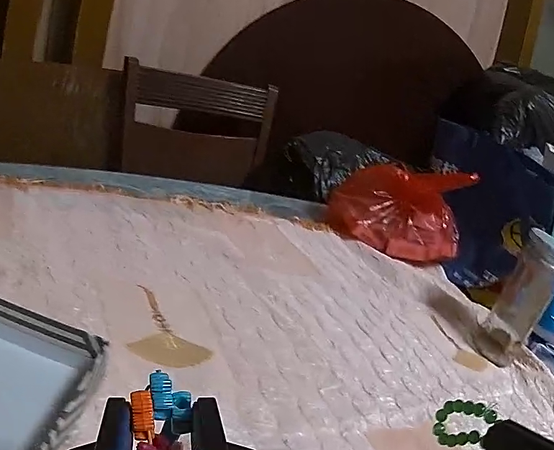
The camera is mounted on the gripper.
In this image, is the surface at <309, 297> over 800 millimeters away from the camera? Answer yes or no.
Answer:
no
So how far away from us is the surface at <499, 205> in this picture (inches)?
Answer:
28.2 inches
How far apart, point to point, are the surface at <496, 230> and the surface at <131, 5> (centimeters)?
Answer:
100.3 centimeters
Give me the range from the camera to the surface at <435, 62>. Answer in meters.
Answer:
1.361 meters
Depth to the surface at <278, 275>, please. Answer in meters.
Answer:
0.523 meters
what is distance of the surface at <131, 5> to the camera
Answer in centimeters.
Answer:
104.1 centimeters
